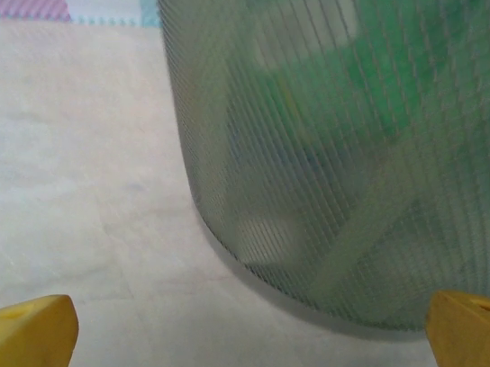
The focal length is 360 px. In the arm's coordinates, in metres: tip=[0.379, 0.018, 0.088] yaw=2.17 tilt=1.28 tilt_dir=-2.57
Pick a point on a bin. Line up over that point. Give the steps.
Bin: pixel (349, 143)
Going straight down, the gripper lands: below the image
Gap right in the image ≈ 0.025 m
Gap up in the image ≈ 0.033 m
Image right, in the arm's axes = (cos(yaw), sin(yaw)) = (cos(2.17), sin(2.17)) = (-0.564, 0.826)
Image up, in the arm's axes = (-sin(yaw), cos(yaw)) = (-0.826, -0.564)
Move = gap right × image right + gap up × image up = 0.025 × (-0.564, 0.826) + 0.033 × (-0.826, -0.564) = (-0.041, 0.002) m
New position = tip + move = (0.379, 0.018) + (-0.041, 0.002) = (0.338, 0.020) m
Length of the move = √((-0.041)² + 0.002²) = 0.041 m
Lined up before moving (within 0.02 m)? 0.041 ≥ 0.02, so no
